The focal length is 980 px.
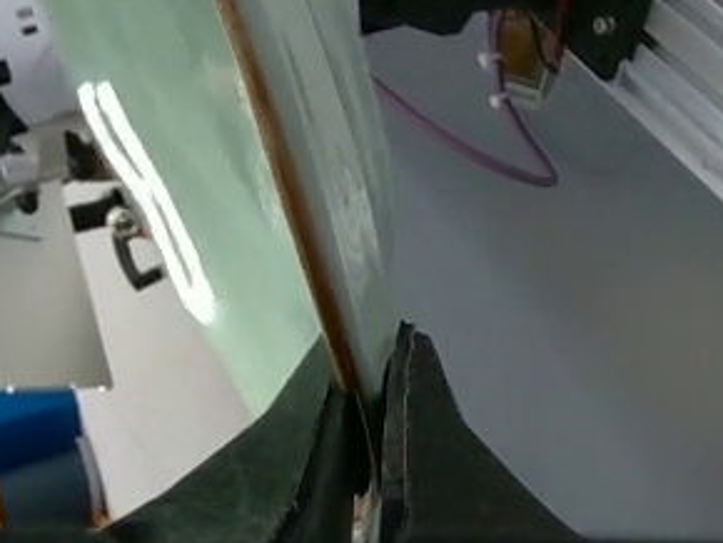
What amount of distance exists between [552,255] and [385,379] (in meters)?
0.581

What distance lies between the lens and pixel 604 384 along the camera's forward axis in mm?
659

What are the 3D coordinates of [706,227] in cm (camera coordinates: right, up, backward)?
(19.2, 2.4, -53.4)

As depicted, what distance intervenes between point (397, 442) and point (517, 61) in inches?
23.30

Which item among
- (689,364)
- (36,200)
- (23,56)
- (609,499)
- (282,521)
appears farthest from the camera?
(36,200)

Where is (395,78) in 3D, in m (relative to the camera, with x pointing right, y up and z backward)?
(0.030, 0.170, -0.855)

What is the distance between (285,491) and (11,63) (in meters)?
0.478

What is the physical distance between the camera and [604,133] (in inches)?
23.60

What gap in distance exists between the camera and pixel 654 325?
1.954 feet

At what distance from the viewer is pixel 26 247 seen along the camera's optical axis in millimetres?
1108

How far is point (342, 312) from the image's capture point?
4.67 inches

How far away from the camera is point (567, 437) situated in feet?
2.347

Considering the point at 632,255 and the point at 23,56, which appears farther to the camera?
the point at 632,255

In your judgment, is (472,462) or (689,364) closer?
(472,462)

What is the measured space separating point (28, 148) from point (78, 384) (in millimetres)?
263

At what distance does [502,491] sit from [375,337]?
0.044 m

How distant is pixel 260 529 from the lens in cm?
7.5

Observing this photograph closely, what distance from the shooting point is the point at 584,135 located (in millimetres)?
620

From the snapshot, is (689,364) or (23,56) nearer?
(23,56)

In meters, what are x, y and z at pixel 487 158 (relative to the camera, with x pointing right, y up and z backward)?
(0.095, 0.086, -0.732)

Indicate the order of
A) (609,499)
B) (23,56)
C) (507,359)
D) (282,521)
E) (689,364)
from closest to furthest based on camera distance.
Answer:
(282,521), (23,56), (689,364), (609,499), (507,359)

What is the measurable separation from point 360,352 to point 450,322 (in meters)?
0.738

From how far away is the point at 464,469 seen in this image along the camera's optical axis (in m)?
0.089
